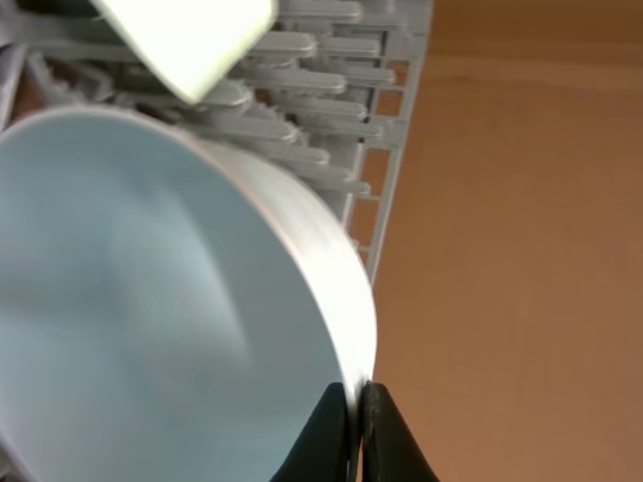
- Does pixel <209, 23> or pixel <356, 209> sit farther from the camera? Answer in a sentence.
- Given pixel <209, 23> and pixel <356, 209>, the farther one from the lens is pixel <356, 209>.
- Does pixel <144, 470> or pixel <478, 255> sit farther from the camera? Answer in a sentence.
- Given pixel <144, 470> and pixel <478, 255>, the farther one from the lens is pixel <478, 255>.
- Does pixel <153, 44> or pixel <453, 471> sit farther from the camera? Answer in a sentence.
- Given pixel <153, 44> and pixel <453, 471>, the farther one from the lens is pixel <453, 471>.
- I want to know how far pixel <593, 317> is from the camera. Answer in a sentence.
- Pixel <593, 317> is at a depth of 451 millimetres.
